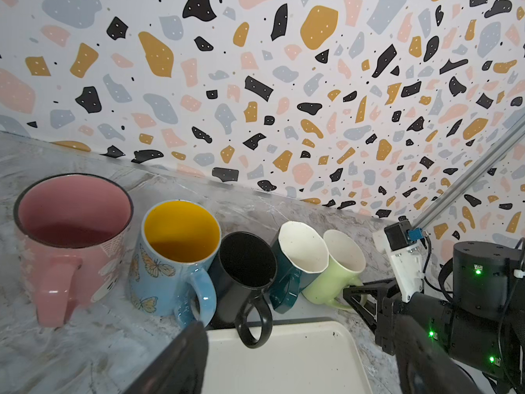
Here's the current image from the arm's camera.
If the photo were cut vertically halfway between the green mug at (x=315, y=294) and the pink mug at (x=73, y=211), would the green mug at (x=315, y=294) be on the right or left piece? right
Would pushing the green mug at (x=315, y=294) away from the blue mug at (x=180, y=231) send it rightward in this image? yes
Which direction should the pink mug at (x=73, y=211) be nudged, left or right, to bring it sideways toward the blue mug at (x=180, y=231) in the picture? right
